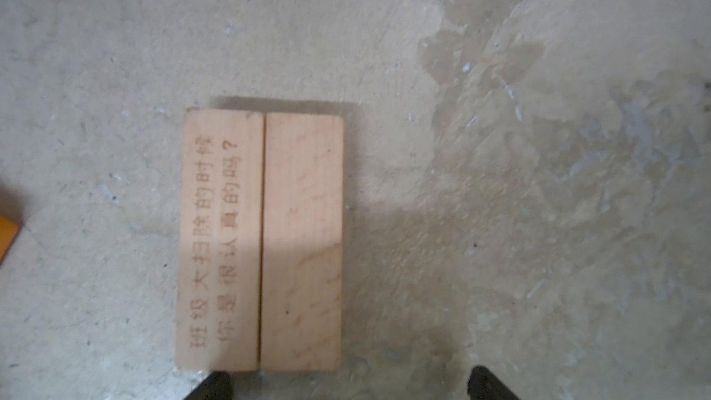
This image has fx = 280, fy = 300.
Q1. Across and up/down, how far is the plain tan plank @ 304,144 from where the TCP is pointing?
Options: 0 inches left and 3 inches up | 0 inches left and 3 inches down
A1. 0 inches left and 3 inches up

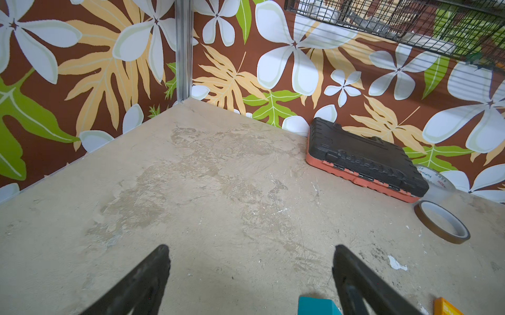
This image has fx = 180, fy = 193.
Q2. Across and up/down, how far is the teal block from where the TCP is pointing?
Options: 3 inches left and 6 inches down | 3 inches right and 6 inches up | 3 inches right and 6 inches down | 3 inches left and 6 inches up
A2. 3 inches right and 6 inches down

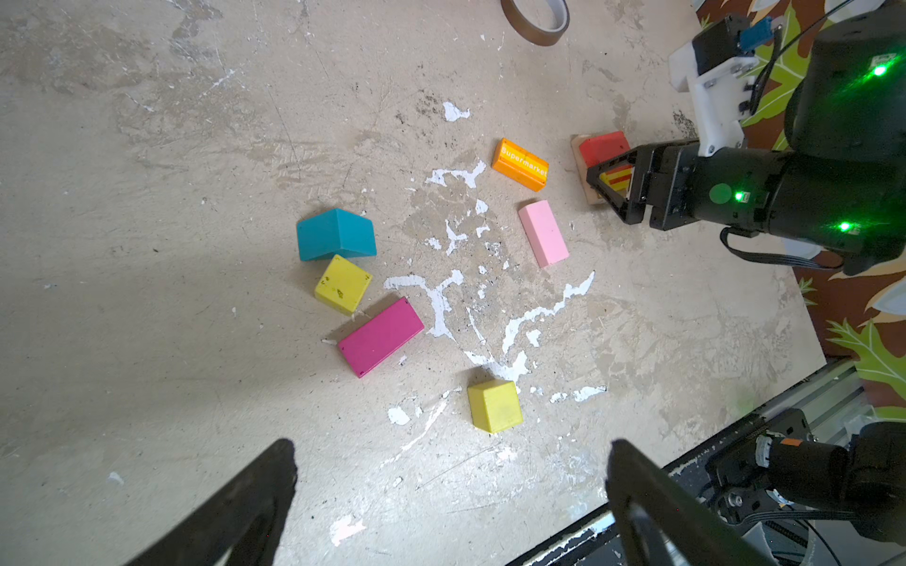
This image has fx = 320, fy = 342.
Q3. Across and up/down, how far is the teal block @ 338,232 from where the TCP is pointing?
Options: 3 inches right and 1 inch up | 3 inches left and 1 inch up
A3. 3 inches left and 1 inch up

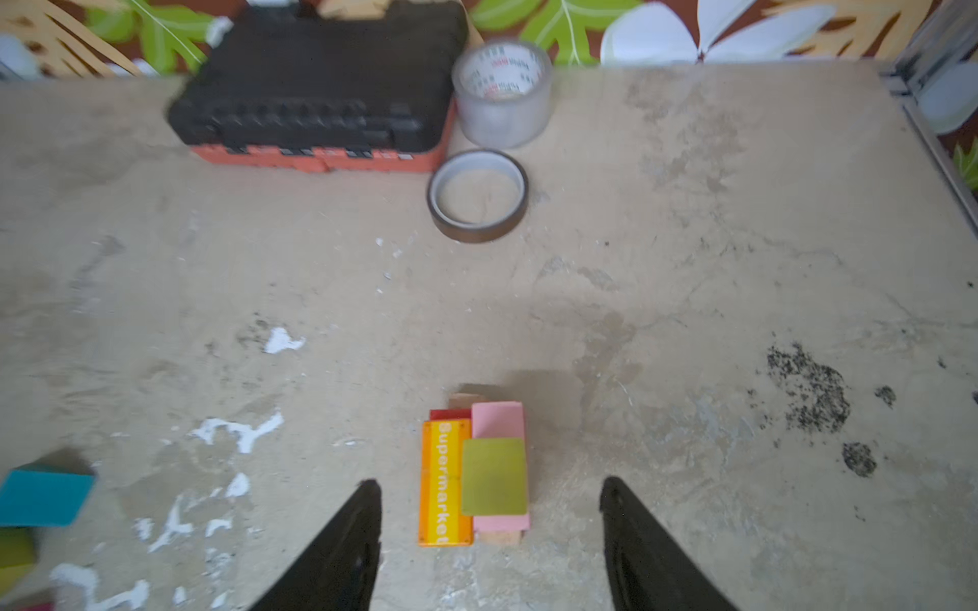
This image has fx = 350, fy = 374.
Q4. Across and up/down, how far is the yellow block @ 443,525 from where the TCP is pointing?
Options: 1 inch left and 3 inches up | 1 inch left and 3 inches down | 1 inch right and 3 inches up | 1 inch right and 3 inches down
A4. 1 inch left and 3 inches down

